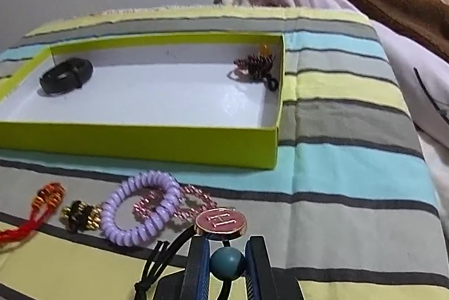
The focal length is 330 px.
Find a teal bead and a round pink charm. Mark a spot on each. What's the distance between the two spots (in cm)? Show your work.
Teal bead: pixel (227, 260), depth ≈ 11.2 cm
Round pink charm: pixel (218, 224), depth ≈ 12.8 cm
Difference in the image plane ≈ 1.1 cm
Depth difference = 12.8 - 11.2 = 1.6 cm
Distance = sqrt(difference in the image plane^2 + depth difference^2) = sqrt(1.1^2 + 1.6^2) = 1.9 cm
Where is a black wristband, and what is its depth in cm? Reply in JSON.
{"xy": [79, 67], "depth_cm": 33.6}
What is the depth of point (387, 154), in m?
0.219
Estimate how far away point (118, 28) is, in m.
0.450
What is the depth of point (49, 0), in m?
1.132
